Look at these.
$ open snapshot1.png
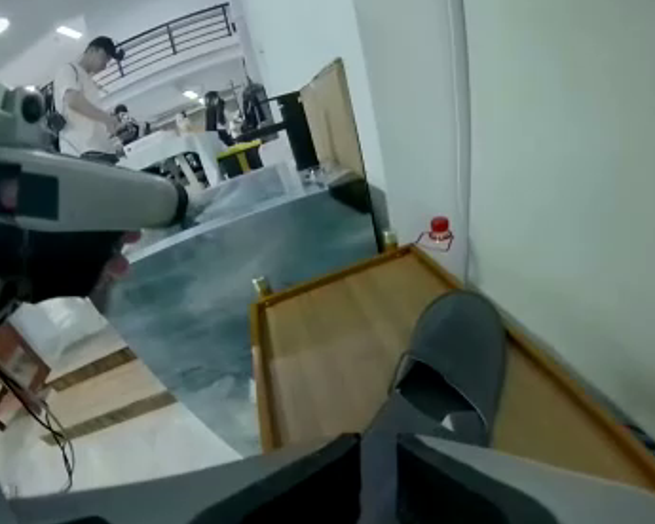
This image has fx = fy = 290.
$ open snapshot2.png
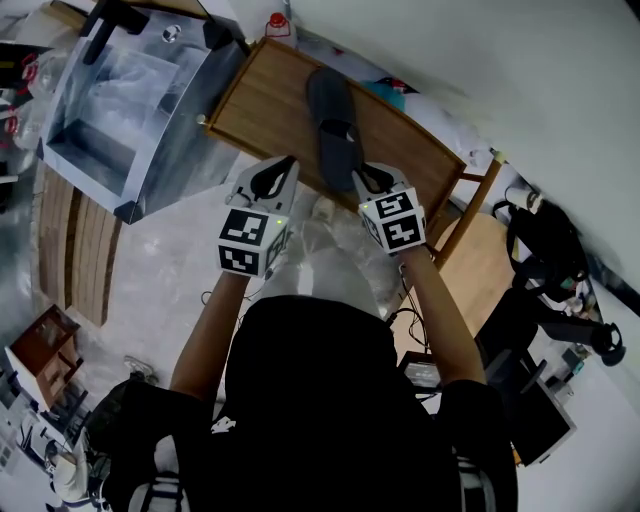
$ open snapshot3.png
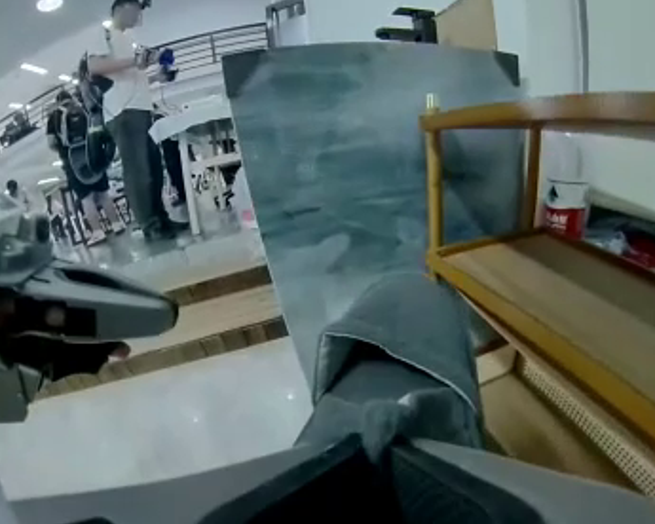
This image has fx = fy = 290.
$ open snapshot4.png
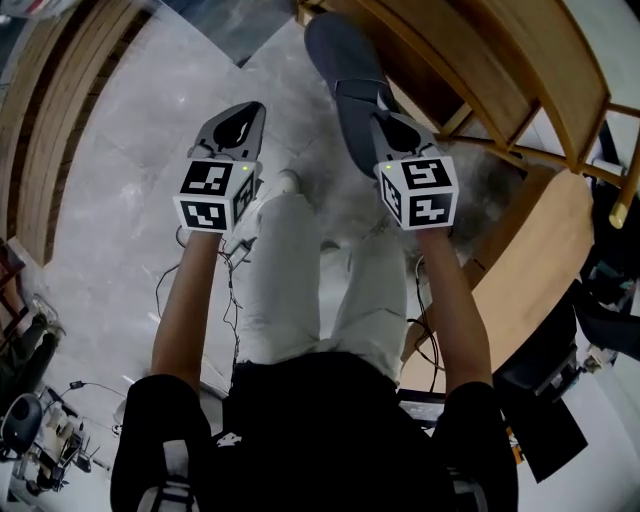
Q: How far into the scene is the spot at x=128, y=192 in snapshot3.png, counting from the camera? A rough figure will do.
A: Its depth is about 190 cm.
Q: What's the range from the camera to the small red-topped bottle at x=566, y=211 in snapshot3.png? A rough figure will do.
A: 46 cm from the camera.
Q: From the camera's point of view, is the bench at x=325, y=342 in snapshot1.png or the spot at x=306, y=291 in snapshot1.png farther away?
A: That would be the spot at x=306, y=291 in snapshot1.png.
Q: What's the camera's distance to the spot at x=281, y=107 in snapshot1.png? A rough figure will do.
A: Looks like 61 cm.
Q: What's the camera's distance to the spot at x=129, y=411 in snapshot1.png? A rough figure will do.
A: About 119 cm from the camera.
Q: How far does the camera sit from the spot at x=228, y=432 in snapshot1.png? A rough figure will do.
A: The spot at x=228, y=432 in snapshot1.png sits about 65 cm away.
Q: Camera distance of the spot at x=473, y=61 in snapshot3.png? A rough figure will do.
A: About 41 cm from the camera.
